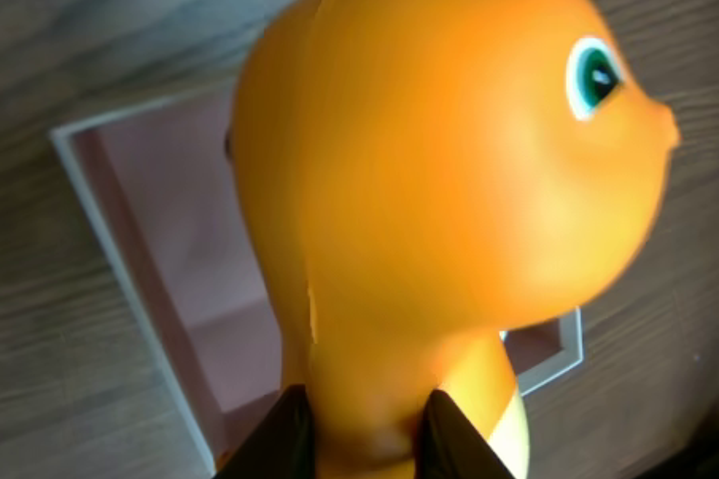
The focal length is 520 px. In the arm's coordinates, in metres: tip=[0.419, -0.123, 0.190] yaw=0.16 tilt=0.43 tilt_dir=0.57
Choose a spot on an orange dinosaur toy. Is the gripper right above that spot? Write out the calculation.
Orange dinosaur toy: at (455, 140)
Going straight down, the gripper lands at: (362, 407)
Gap right in the image ≈ 0.006 m
Gap up in the image ≈ 0.051 m
Image right, in the arm's axes = (cos(yaw), sin(yaw)) = (cos(0.16), sin(0.16)) = (0.987, 0.159)
Image up, in the arm's axes = (-sin(yaw), cos(yaw)) = (-0.159, 0.987)
Move = gap right · image right + gap up · image up = 0.006 · (0.987, 0.159) + 0.051 · (-0.159, 0.987) = (-0.002, 0.051) m
Goal = tip + move = (0.419, -0.123) + (-0.002, 0.051) = (0.417, -0.072) m
Distance to move = √((-0.002)² + 0.051²) = 0.051 m
Lined up (within 0.02 m)? 0.051 ≥ 0.02, so no
